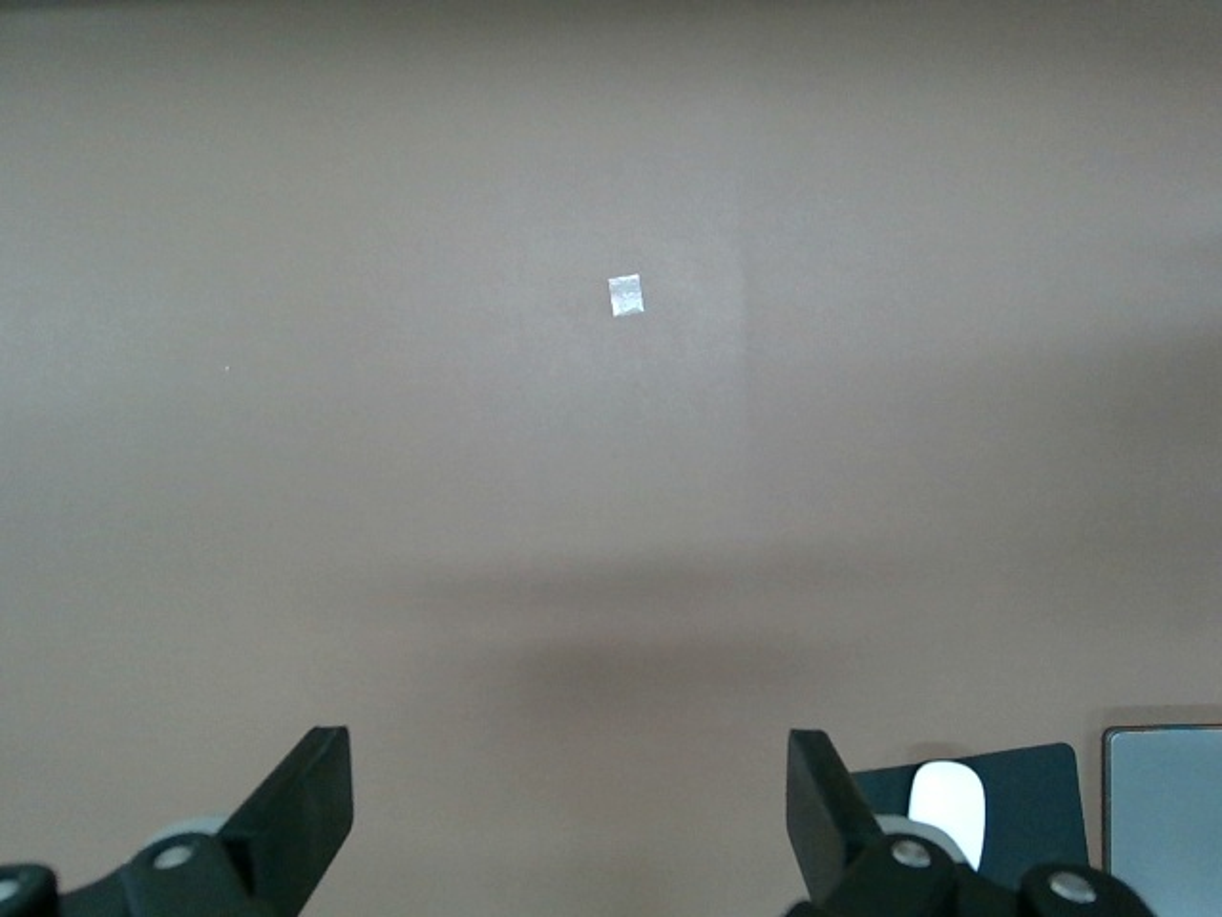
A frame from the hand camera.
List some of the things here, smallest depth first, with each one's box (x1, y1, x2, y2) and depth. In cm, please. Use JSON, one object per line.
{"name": "small silver square", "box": [609, 275, 643, 317], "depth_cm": 57.4}
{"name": "gray tablet", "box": [1104, 726, 1222, 917], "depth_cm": 58.8}
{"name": "white computer mouse", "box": [907, 760, 985, 869], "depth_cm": 58.9}
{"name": "black mouse pad", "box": [853, 743, 1088, 888], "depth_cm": 59.7}

